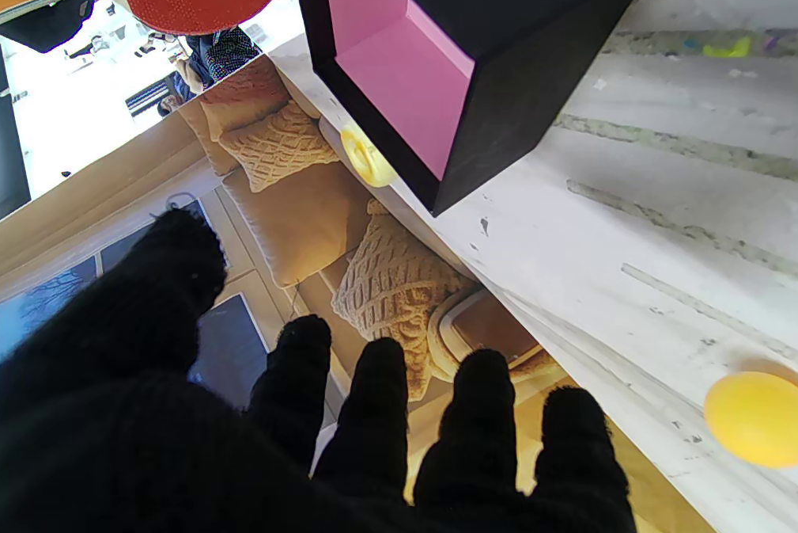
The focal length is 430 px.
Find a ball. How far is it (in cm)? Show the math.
Location: (762, 420)
Endpoints: (753, 463), (775, 374)
Size in the image = √((775 − 753)² + (463 − 374)²) = 92 px
Real size ≈ 4.1 cm
Distance from the camera = focal length × real size / size in the image = 430 × 4.1 / 92 = 19.2 cm
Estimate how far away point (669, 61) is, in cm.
15.4
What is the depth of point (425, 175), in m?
0.24
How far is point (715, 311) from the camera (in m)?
0.20
